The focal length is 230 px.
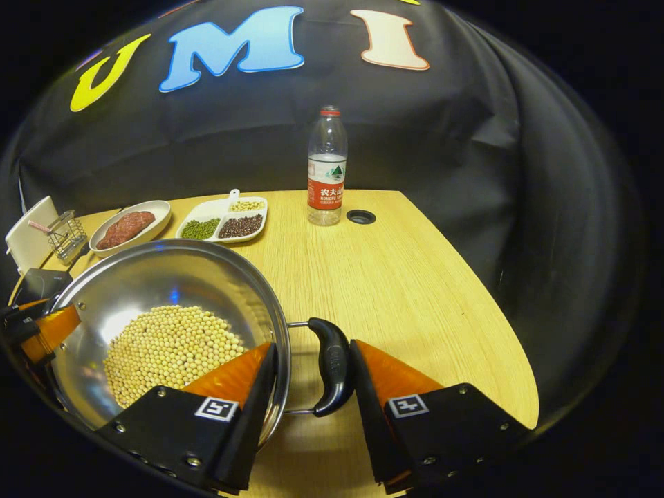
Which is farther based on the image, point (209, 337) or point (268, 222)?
point (268, 222)

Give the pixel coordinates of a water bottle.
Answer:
(326, 166)

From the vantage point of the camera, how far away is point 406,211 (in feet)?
1.479

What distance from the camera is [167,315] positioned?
18.5cm

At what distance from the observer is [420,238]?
0.367 metres

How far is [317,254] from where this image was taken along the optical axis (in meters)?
0.318

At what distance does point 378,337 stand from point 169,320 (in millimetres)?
224

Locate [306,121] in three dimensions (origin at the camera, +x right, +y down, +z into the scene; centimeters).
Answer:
(-4.7, -31.8, 41.3)

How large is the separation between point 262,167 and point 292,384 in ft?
1.610

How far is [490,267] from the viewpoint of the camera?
1.896ft

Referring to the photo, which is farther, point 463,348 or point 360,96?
point 360,96

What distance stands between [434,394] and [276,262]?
266 millimetres

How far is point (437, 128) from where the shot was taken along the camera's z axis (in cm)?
42.4

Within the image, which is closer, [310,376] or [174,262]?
[310,376]

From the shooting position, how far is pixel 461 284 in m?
0.275

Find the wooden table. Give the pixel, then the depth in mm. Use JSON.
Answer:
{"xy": [390, 277], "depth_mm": 285}

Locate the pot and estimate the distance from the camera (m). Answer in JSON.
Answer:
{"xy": [155, 280], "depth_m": 0.193}

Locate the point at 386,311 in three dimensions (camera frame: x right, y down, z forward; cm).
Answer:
(6.3, 7.9, 23.7)

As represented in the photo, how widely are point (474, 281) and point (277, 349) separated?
29.2cm

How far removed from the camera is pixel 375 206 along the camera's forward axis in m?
0.461
